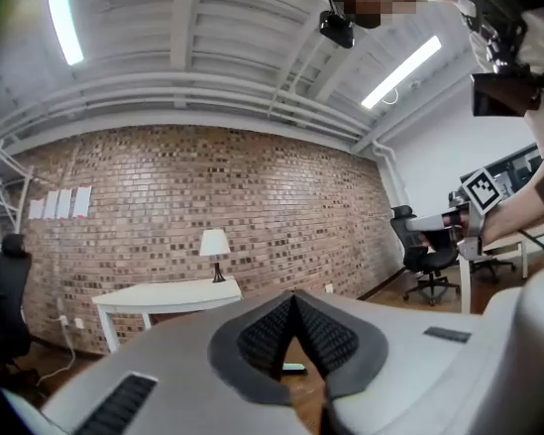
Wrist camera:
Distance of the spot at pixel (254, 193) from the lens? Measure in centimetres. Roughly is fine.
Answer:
146
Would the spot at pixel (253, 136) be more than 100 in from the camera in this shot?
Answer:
No.
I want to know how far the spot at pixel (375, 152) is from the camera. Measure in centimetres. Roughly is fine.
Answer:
209
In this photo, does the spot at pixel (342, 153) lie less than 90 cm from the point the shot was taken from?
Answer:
No.
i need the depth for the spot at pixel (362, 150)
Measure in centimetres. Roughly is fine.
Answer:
223
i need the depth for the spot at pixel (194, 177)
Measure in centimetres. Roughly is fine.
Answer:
129
